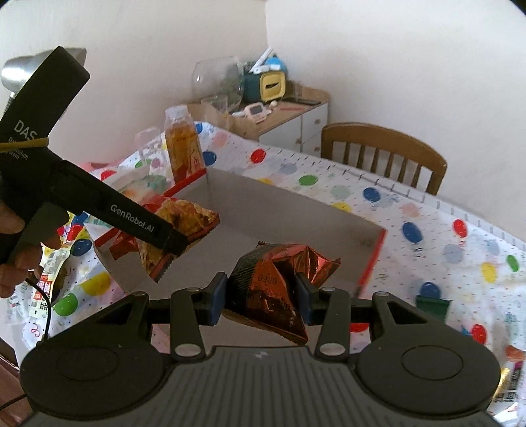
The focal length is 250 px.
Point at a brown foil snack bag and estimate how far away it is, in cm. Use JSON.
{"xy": [260, 298], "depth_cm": 11.5}
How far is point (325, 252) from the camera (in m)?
0.31
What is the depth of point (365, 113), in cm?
98.2
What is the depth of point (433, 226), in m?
0.38
